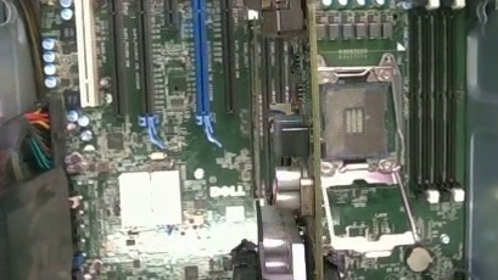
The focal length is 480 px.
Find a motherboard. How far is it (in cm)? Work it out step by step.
Pixel: (173, 83)
Edges: (67, 131), (462, 96)
Span in the image = √((462 − 67)² + (131 − 96)²) = 397 px
Physical span ≈ 30.3 cm
Depth = focal length × physical span ÷ span in the image = 480 × 30.3 ÷ 397 = 36.6 cm
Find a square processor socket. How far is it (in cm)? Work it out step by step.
Pixel: (357, 112)
Edges: (357, 83), (357, 160)
Span in the image = 160 − 83 = 77 px
Physical span ≈ 5.9 cm
Depth = focal length × physical span ÷ span in the image = 480 × 5.9 ÷ 77 = 36.8 cm
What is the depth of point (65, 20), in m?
0.346
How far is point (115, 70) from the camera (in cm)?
34.9
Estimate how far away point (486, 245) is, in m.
0.356
